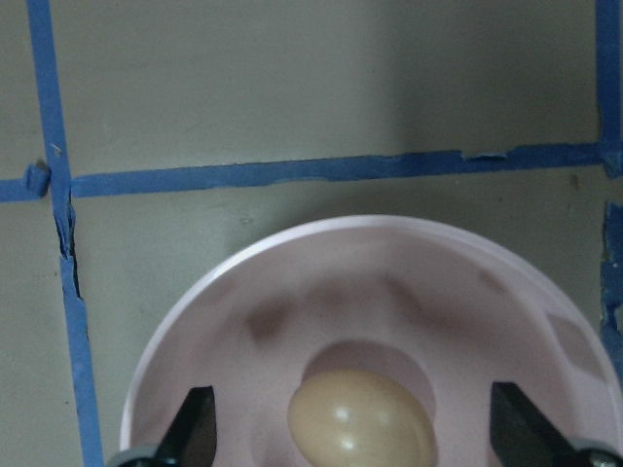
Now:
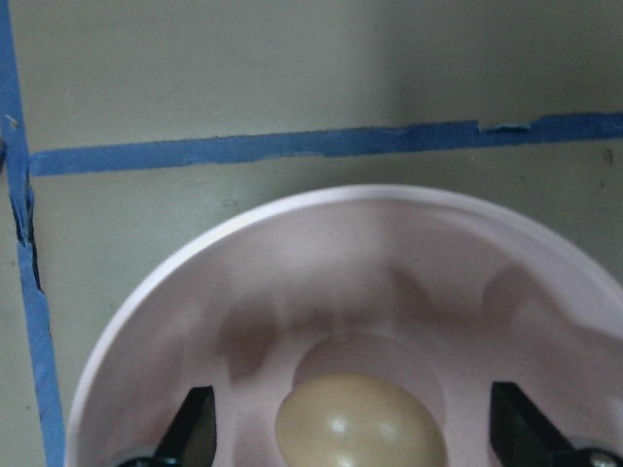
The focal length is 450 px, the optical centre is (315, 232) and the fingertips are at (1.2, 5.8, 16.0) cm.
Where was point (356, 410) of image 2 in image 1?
[356, 400]
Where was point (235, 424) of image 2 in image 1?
[251, 417]
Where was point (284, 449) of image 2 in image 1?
[296, 440]
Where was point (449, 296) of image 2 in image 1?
[437, 304]
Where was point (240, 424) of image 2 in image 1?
[256, 417]
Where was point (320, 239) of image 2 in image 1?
[326, 256]
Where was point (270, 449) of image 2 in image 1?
[282, 440]
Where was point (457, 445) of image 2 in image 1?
[445, 434]
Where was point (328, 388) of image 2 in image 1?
[331, 383]
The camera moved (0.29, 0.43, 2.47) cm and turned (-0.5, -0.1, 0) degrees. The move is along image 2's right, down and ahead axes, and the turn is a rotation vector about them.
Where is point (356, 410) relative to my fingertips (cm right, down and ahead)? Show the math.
In image 1: (356, 400)
Lens distortion: small
With the camera's turn undone = (356, 400) rotated by (0.5, 0.1, 0) degrees = (357, 396)
Shift in y = 396 - 410 = -14 px
Pixels from centre = 396 - 232 = 164 px
Depth = (focal length × move down - pixels from centre × move ahead) / shift = (450 × 0.43 - 164 × 2.47) / (-14) = (193.5 - 405.08) / (-14) = -211.58 / (-14) = 15.1 cm
Right of the camera = (x - centre x) × depth / focal length = (356 - 315) × 15.1 / 450 = 1.4 cm
Down from the camera = (y - centre y) × depth / focal length = (410 - 232) × 15.1 / 450 = 6.0 cm
Offset = (right, down, depth) - fingertips = (1.4, 6.0, 15.1) - (1.2, 5.8, 16.0) = (0.2, 0.2, -0.9) cm
Between the fingers? yes
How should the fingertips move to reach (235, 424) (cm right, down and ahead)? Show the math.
In image 1: (251, 417)
Lens distortion: small
With the camera's turn undone = (251, 417) rotated by (0.5, 0.1, 0) degrees = (252, 412)
Shift in x = 252 - 235 = 17 px
Pixels from centre = 252 - 315 = -63 px
Depth = (focal length × move right - pixels from centre × move ahead) / shift = (450 × 0.29 - (-63) × 2.47) / 17 = (130.5 - (-155.61)) / 17 = 286.11 / 17 = 16.8 cm
Right of the camera = (x - centre x) × depth / focal length = (235 - 315) × 16.8 / 450 = -3.0 cm
Down from the camera = (y - centre y) × depth / focal length = (424 - 232) × 16.8 / 450 = 7.2 cm
Offset = (right, down, depth) - fingertips = (-3.0, 7.2, 16.8) - (1.2, 5.8, 16.0) = (-4.2, 1.4, 0.8) cm
Between the fingers? maybe
